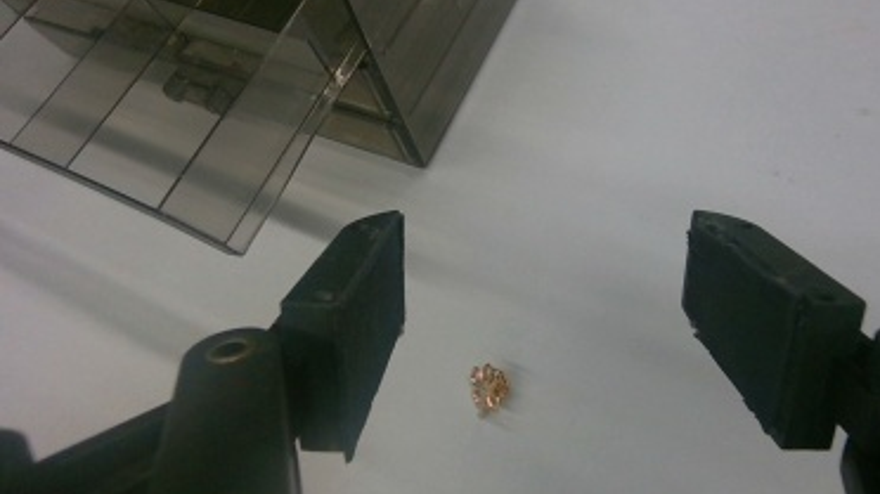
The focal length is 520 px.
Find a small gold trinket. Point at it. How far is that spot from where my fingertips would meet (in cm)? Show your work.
Where the fingertips would meet: at (541, 246), depth ≈ 11.2 cm
Small gold trinket: at (490, 388), depth ≈ 18.3 cm
Forward = object depth - fingertip depth = 18.3 - 11.2 = 7.1 cm
Right of the fingertips ≈ -1.2 cm
Down from the fingertips ≈ 5.5 cm
Straight-line distance = √(forward² + right² + down²) = √(7.1² + (-1.2)² + 5.5²) = 9.1 cm
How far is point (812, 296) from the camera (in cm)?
6.9
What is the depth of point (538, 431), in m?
0.182
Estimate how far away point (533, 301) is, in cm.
20.2
